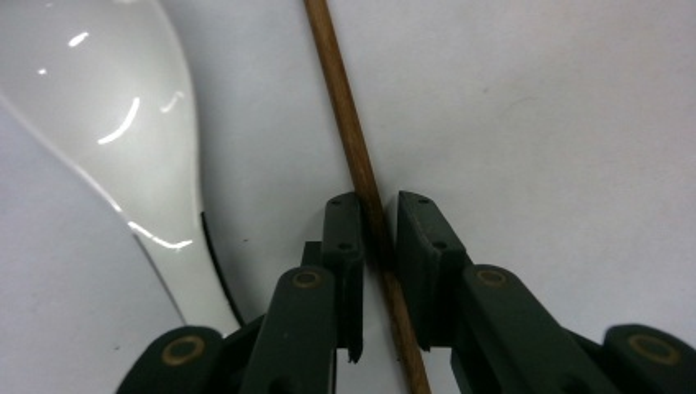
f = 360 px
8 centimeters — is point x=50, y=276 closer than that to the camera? nope
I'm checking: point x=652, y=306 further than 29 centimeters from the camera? nope
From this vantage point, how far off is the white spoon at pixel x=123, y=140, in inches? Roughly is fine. approximately 4 inches
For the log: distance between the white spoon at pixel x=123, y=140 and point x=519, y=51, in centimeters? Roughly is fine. approximately 12 centimeters
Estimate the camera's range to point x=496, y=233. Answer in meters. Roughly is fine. approximately 0.12 meters
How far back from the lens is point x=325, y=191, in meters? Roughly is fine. approximately 0.11 meters
